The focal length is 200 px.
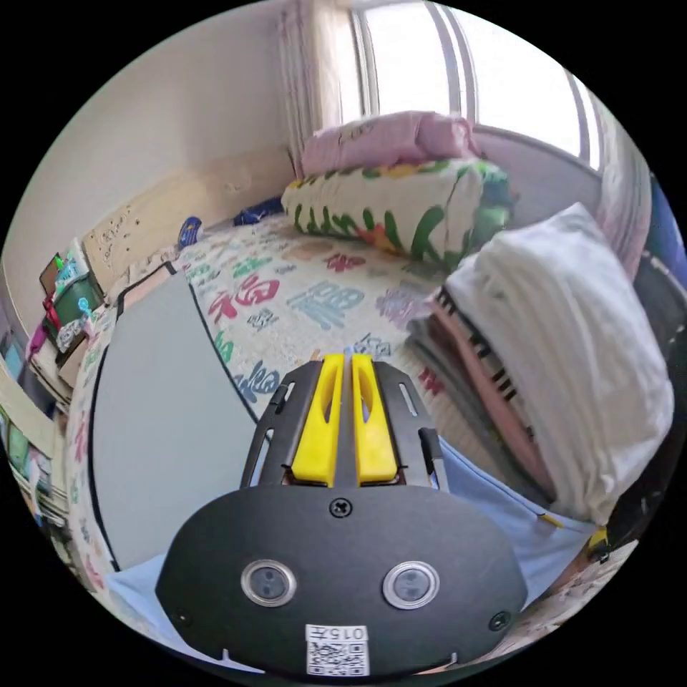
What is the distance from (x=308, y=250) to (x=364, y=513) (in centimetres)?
84.2

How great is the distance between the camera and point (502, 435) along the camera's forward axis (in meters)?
0.224

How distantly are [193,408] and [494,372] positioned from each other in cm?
51.0

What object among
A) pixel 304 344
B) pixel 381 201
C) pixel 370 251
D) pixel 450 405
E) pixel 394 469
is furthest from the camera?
pixel 370 251

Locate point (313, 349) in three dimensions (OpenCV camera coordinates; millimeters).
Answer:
(-64, -2, 384)

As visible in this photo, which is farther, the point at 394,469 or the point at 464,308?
the point at 464,308

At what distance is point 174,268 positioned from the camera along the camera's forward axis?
89.1 centimetres

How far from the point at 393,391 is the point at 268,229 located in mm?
1352

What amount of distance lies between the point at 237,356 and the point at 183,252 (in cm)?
146.6

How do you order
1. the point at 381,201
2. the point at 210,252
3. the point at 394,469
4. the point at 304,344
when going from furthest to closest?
the point at 210,252, the point at 381,201, the point at 304,344, the point at 394,469

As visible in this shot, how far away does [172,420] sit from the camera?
11.04 inches

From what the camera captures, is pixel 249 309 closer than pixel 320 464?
No

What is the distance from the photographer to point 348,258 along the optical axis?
2.134 feet

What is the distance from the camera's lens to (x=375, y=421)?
0.078 m

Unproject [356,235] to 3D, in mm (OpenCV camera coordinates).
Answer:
(37, -430, 678)

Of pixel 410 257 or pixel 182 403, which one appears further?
pixel 410 257

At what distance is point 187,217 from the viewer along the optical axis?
1.185 m

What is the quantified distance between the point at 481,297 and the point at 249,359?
0.402 metres

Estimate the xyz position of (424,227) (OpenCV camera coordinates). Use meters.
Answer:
(0.209, -0.331, 0.461)

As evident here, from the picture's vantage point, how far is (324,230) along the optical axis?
2.602 ft

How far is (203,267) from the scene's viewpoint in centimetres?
79.3

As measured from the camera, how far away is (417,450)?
66mm

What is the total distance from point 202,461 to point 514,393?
47.5 cm
